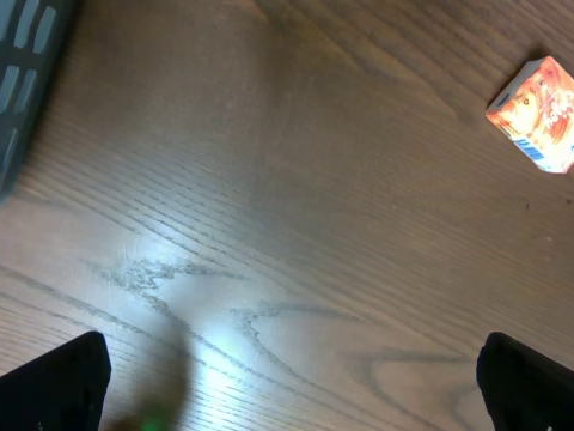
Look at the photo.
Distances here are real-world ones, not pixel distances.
How far do you reckon pixel (229, 381) is from pixel (113, 102)? No need to be exact. Reply in plain English.

The distance separating pixel (229, 381) and pixel (113, 102) is roughly 24 centimeters.

i need the depth for pixel (278, 122)
No need to be exact. Reply in plain English.

The photo places pixel (278, 122) at a depth of 29 centimeters.

Can you tell me whether pixel (113, 102) or pixel (229, 381) is closer to the camera? Reply in plain English.

Comparing pixel (113, 102) with pixel (229, 381), the nearer to the camera is pixel (113, 102).

